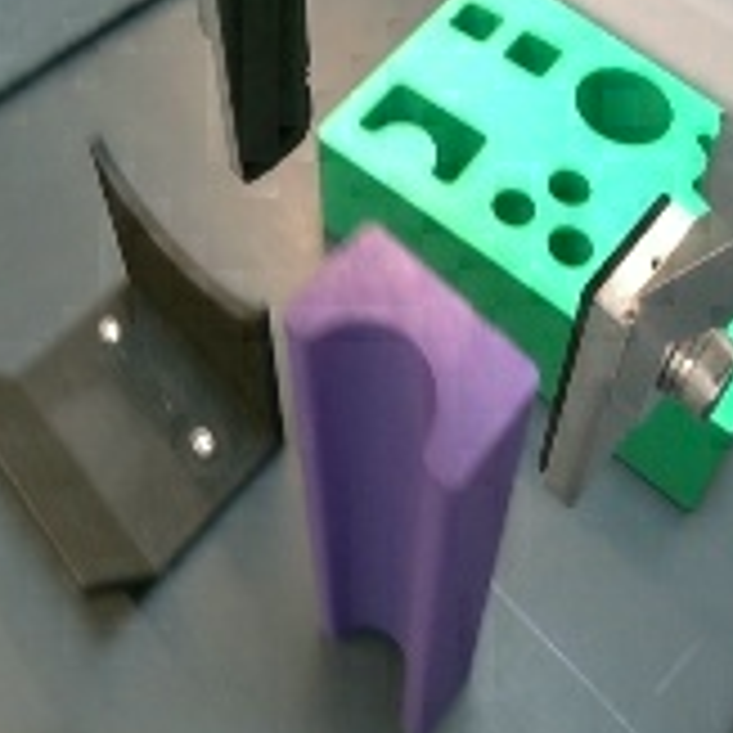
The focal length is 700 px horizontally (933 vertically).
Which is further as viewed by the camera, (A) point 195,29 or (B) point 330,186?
(A) point 195,29

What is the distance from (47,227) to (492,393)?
333 mm

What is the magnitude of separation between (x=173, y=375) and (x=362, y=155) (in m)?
0.13

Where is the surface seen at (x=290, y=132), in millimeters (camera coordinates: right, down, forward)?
(-17, -39, 157)

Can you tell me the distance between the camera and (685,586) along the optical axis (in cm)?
30.5

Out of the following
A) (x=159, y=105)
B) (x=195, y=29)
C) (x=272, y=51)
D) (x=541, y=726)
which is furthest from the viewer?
(x=195, y=29)

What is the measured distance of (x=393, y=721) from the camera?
0.28 meters

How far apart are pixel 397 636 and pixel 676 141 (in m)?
0.24

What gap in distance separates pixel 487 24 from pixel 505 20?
0.01 meters

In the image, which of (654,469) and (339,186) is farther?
(339,186)

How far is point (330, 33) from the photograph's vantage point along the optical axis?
1.654 ft

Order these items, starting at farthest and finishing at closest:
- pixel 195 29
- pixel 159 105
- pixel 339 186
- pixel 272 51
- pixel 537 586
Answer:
pixel 195 29
pixel 159 105
pixel 339 186
pixel 537 586
pixel 272 51

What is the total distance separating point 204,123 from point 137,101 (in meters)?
0.05

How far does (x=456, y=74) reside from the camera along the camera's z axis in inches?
15.64

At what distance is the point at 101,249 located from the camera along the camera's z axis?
0.41m

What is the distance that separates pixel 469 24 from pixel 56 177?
0.864 ft

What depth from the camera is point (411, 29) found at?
1.664 ft

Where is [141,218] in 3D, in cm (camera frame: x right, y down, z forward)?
(-10.5, -5.2, 33.0)

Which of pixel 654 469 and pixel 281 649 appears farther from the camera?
pixel 654 469

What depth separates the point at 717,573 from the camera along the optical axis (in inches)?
12.13

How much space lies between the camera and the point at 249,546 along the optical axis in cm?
31.6

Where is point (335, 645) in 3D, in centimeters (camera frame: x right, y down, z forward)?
(-1.3, 8.9, 29.4)

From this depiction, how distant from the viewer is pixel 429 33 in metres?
0.42
